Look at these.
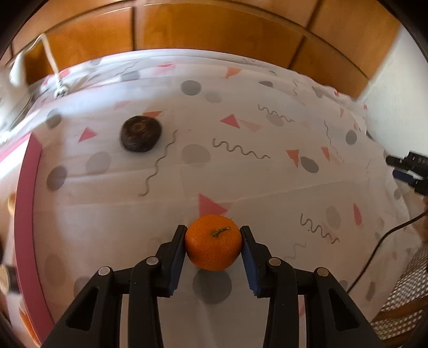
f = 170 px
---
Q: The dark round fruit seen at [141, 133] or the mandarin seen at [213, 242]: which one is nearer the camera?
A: the mandarin
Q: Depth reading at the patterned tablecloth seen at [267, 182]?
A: 16.5 cm
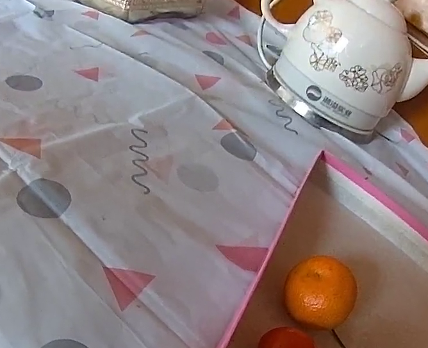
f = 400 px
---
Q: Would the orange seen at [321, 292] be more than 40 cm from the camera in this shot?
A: no
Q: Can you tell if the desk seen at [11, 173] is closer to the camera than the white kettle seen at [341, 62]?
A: yes
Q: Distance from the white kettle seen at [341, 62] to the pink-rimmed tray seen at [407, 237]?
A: 19.8 cm
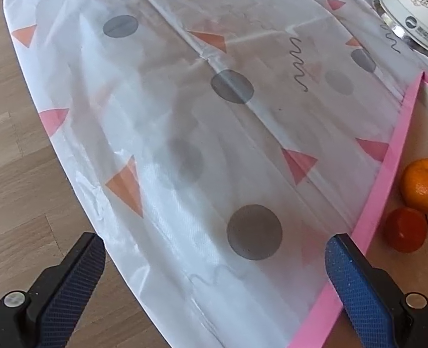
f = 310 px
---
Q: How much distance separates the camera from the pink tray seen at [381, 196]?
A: 16.5 cm
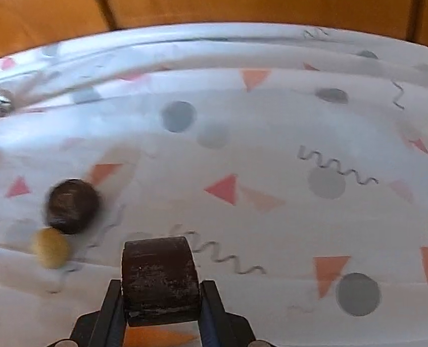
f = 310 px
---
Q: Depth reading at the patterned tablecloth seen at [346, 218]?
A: 20.3 cm
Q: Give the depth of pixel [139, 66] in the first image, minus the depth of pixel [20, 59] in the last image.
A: -14.9 cm
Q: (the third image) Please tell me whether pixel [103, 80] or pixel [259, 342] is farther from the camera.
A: pixel [103, 80]
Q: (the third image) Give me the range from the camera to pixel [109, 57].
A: 19.6 cm
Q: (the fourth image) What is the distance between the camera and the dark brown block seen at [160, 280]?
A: 10.7 cm
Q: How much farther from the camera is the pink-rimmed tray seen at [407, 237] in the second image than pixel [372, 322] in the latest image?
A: 15.9 cm
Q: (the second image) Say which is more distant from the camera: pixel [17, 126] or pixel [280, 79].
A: pixel [280, 79]
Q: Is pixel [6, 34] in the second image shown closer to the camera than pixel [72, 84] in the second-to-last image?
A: no
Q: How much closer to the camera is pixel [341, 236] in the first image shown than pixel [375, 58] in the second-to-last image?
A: 13.3 cm
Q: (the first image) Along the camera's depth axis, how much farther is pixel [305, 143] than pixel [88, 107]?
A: 5.1 cm
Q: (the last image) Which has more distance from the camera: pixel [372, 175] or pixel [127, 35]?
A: pixel [127, 35]
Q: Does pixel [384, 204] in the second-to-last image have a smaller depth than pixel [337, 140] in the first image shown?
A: yes
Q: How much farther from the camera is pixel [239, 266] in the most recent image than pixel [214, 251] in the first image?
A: 9.9 cm
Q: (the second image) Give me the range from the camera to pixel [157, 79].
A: 35.5 cm
